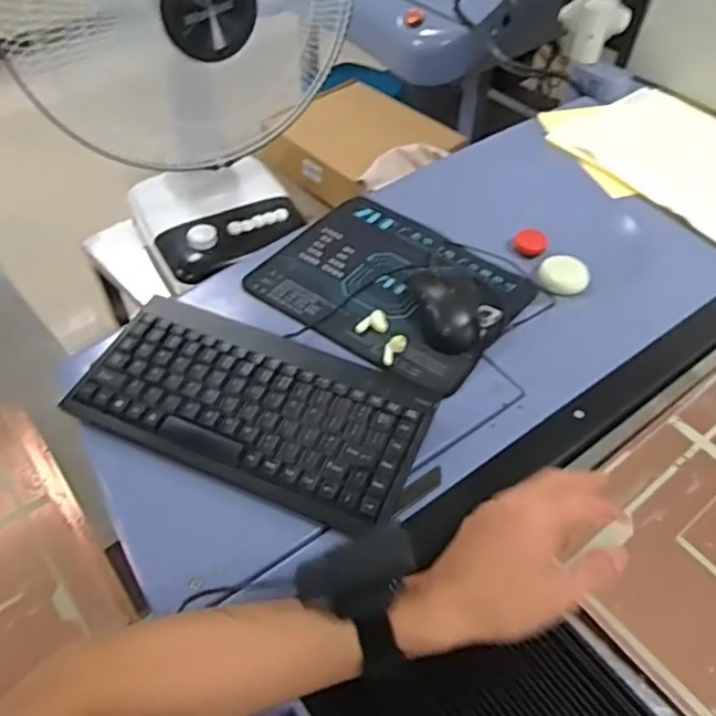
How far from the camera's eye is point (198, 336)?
1.926 feet

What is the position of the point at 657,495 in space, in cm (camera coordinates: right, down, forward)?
(24.0, 11.0, 51.2)

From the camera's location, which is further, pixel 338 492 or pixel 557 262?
pixel 557 262

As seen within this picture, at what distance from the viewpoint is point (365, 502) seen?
48.9cm

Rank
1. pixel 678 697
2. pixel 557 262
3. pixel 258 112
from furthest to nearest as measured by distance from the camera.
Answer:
pixel 258 112 > pixel 557 262 > pixel 678 697

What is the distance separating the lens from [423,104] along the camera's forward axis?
1995 millimetres

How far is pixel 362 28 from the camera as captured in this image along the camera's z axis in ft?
5.15

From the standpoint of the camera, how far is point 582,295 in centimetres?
69.2

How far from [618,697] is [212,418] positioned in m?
0.36

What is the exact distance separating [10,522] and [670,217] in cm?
85.6

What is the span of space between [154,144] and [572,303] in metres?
1.82

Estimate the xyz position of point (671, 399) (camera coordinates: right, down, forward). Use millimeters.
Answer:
(286, 38, 585)

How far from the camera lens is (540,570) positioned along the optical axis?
394 millimetres

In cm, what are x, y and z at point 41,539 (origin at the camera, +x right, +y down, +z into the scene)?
(-35.8, 20.5, 72.5)

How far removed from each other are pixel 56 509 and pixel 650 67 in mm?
1009

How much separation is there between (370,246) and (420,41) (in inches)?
39.95

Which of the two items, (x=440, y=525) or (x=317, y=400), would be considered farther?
(x=317, y=400)

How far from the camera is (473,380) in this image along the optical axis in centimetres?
59.7

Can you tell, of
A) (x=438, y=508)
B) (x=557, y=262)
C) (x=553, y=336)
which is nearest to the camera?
(x=438, y=508)

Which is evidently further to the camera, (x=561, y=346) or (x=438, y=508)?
(x=561, y=346)

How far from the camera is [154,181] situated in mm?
1144

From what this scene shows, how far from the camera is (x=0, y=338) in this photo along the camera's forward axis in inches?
38.91

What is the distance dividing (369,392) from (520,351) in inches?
6.53
